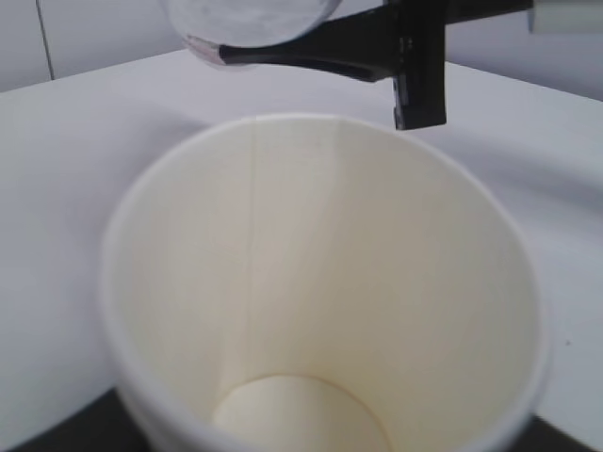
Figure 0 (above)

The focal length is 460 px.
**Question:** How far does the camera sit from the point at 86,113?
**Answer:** 0.35 m

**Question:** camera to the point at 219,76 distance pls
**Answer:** 0.45 m

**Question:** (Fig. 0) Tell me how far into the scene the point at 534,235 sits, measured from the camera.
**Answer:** 0.28 m

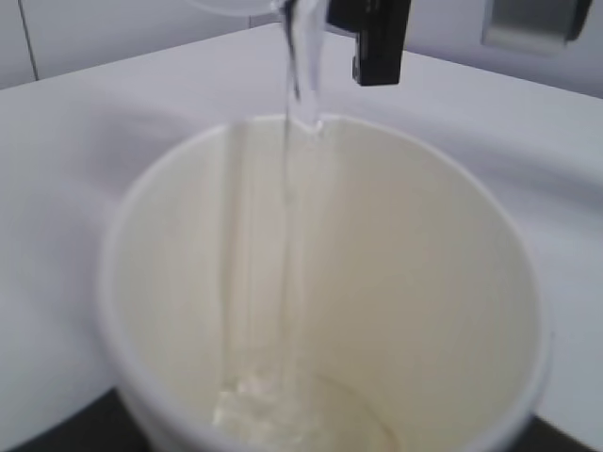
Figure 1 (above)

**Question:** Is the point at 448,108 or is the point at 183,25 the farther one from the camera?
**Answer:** the point at 183,25

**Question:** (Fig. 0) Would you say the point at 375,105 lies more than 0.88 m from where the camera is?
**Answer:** no

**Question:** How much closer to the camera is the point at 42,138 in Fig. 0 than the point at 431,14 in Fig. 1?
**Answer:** 0.29 m

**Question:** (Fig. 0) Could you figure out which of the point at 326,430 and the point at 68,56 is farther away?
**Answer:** the point at 68,56

